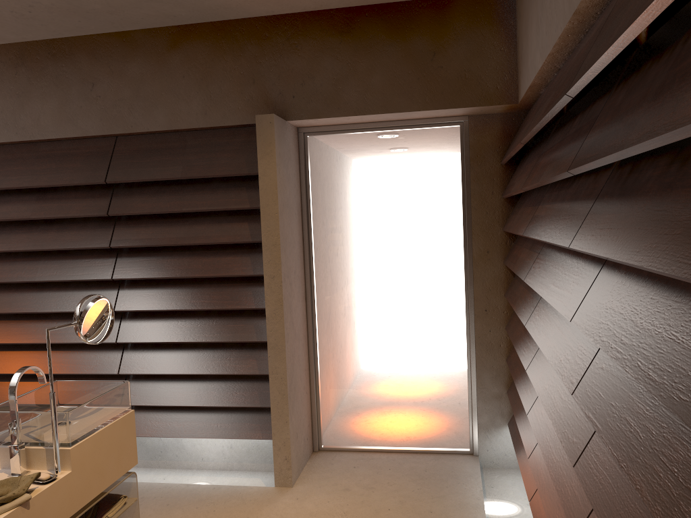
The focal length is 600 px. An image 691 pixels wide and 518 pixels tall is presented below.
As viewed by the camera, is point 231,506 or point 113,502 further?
point 231,506

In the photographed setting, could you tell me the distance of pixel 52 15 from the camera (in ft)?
9.66

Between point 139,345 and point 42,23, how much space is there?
184 centimetres

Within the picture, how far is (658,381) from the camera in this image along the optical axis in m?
0.90

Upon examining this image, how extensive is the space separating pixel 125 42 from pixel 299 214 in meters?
1.42

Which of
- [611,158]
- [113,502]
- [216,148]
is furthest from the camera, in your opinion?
[216,148]

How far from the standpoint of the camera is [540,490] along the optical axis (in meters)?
2.21

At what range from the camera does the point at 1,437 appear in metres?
2.11

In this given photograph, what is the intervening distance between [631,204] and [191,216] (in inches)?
109

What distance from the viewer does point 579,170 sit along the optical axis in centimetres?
140

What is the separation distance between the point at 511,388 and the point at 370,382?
0.83 meters

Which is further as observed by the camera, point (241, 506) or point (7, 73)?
point (7, 73)

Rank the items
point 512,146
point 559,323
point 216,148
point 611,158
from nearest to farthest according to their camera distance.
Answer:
point 611,158 < point 559,323 < point 512,146 < point 216,148

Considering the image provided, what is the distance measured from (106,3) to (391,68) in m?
1.44

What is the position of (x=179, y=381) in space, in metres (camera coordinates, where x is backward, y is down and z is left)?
(-3.57, 0.73, 0.99)

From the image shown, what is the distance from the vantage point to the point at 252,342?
3.50 meters

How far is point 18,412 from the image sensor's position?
6.87 feet

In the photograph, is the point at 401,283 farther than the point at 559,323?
Yes

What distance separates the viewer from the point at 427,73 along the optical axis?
126 inches

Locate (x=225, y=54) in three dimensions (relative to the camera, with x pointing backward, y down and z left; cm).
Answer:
(-339, -116, 68)

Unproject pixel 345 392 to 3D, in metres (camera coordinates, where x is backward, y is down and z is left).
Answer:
(-3.70, 0.82, 0.00)

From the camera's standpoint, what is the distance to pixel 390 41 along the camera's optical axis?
3.23 m

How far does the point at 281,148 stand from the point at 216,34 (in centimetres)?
80
